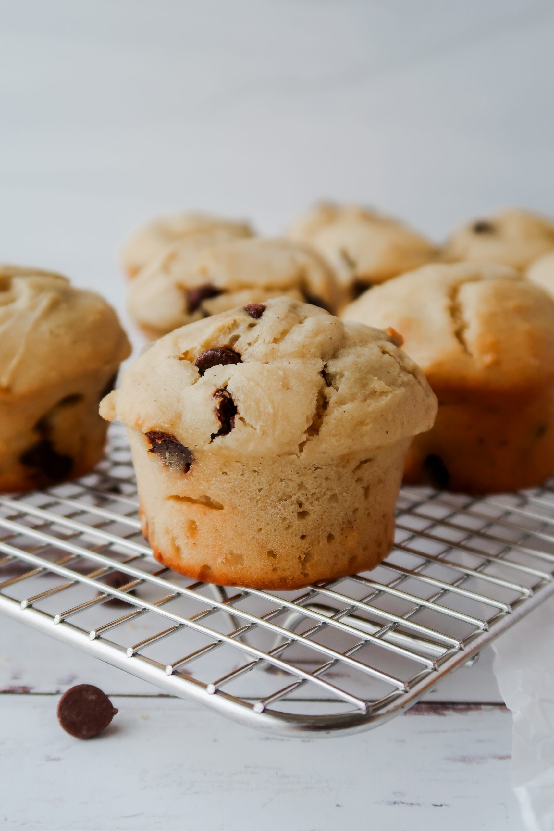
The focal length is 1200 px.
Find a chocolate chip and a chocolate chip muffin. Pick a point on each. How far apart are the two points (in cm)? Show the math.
Chocolate chip: pixel (85, 711), depth: about 24.6 cm
Chocolate chip muffin: pixel (270, 444), depth: about 25.5 cm
Offset in the image plane: about 6.6 cm
Depth offset = 25.5 - 24.6 = 0.9 cm
Straight-line distance = sqrt(offset in the image plane^2 + depth offset^2) = sqrt(6.6^2 + 0.9^2) = 6.7 cm
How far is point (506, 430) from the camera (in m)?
0.33
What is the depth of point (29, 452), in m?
0.32
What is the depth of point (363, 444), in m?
0.26
